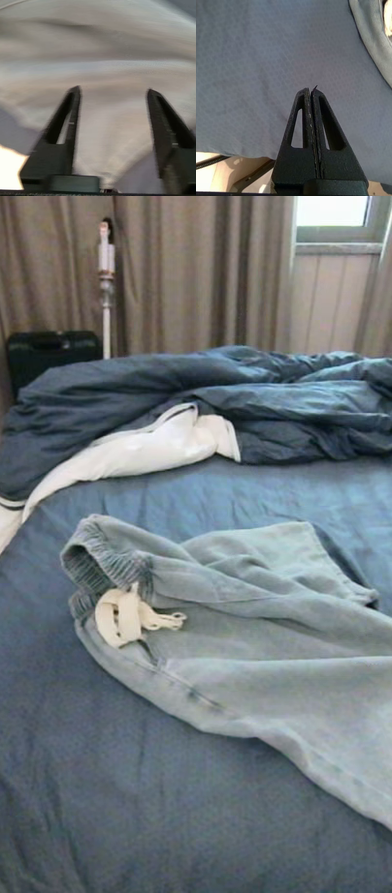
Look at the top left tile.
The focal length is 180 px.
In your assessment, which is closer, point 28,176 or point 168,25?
point 28,176

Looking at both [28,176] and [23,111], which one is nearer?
[28,176]

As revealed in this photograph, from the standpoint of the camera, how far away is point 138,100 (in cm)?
25.7

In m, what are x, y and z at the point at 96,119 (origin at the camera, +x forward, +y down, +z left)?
(0.288, 0.035, 0.001)

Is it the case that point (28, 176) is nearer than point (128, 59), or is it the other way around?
point (28, 176)

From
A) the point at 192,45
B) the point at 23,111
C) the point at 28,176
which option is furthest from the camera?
the point at 23,111

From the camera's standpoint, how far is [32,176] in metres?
0.062

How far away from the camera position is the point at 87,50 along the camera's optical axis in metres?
0.276

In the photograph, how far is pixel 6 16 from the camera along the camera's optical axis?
29.4 cm

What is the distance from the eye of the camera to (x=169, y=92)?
241mm

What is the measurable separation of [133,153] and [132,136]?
3.0 cm

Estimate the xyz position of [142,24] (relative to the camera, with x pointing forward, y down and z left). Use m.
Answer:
(0.233, -0.100, -0.060)

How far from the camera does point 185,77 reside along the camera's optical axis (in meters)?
0.232

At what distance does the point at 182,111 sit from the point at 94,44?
16.3 centimetres

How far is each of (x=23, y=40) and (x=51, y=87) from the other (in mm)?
97

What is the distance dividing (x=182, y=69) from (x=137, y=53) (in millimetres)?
64

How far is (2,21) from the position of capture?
11.83 inches

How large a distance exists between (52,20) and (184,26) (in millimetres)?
192

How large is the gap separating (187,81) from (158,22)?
0.286 ft

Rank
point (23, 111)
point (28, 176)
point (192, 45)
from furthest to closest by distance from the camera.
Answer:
1. point (23, 111)
2. point (192, 45)
3. point (28, 176)

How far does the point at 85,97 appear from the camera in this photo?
11.22 inches

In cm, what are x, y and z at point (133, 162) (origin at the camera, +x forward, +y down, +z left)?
(28.9, 10.7, -6.0)

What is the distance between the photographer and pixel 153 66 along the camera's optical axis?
0.242 m
